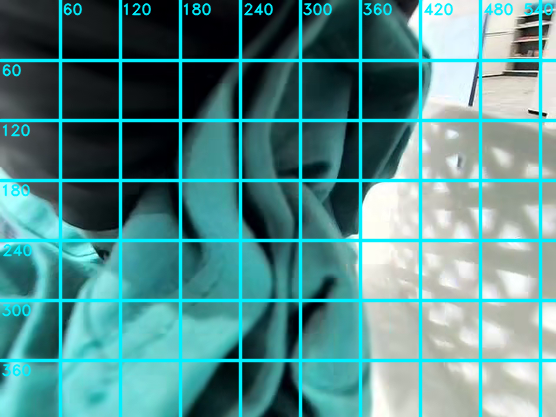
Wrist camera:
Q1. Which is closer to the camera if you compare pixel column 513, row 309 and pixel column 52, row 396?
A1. Pixel column 52, row 396

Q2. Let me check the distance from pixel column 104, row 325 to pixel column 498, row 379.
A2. 16.7 centimetres

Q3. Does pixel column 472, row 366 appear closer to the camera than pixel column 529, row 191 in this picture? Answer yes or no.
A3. No

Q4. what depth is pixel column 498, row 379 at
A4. 12.7 centimetres

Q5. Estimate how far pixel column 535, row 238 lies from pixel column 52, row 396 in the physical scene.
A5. 16.5 centimetres

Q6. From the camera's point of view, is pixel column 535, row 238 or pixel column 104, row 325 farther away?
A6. Pixel column 535, row 238

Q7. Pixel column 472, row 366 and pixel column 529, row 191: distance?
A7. 9.2 centimetres

